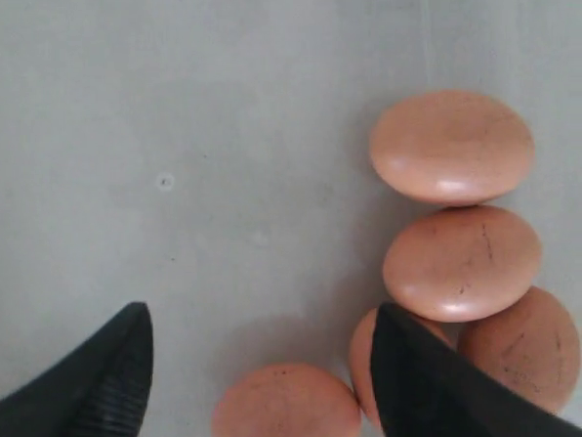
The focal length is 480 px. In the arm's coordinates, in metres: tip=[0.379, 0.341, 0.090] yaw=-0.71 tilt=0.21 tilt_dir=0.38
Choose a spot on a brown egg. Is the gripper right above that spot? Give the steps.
Brown egg: pixel (450, 148)
Where the gripper would land: (244, 249)
Gap right in the image: about 0.065 m
Gap up in the image: about 0.045 m
Image right, in the arm's axes = (cos(yaw), sin(yaw)) = (cos(-0.71), sin(-0.71)) = (0.758, -0.652)
Image up, in the arm's axes = (-sin(yaw), cos(yaw)) = (0.652, 0.758)
Move = gap right * image right + gap up * image up = 0.065 * (0.758, -0.652) + 0.045 * (0.652, 0.758) = (0.079, -0.008) m
Goal = tip + move = (0.379, 0.341) + (0.079, -0.008) = (0.458, 0.333) m
Distance to move = sqrt(0.079^2 + (-0.008)^2) = 0.079 m
Lined up (within 0.02 m)? 0.079 >= 0.02, so no
